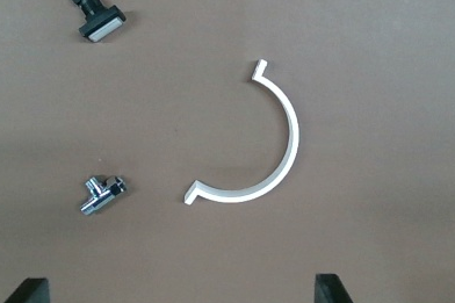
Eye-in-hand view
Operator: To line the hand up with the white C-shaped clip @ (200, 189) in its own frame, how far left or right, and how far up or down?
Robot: Left: 5 millimetres, down: 59 millimetres.
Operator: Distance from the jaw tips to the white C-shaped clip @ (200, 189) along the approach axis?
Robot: 375 millimetres.
